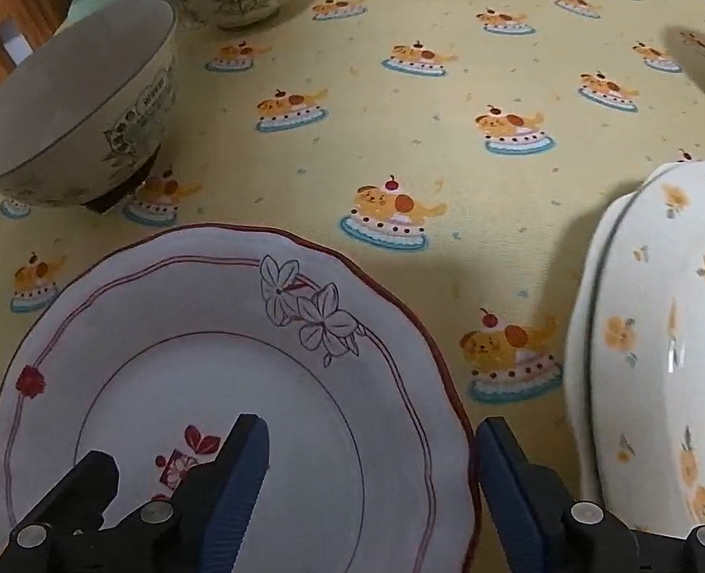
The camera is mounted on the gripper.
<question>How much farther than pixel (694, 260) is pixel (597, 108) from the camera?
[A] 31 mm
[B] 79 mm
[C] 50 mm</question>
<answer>B</answer>
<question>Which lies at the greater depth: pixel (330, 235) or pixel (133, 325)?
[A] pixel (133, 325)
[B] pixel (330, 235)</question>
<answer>B</answer>
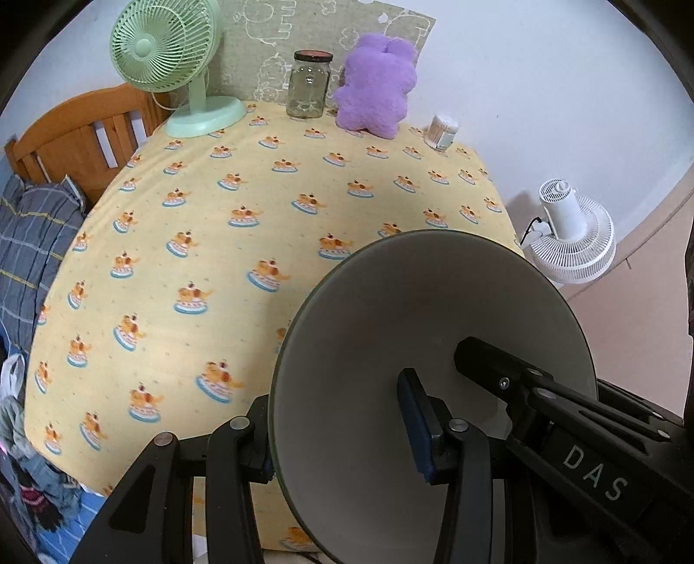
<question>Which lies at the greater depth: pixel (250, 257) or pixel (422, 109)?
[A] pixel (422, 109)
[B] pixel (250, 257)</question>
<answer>A</answer>
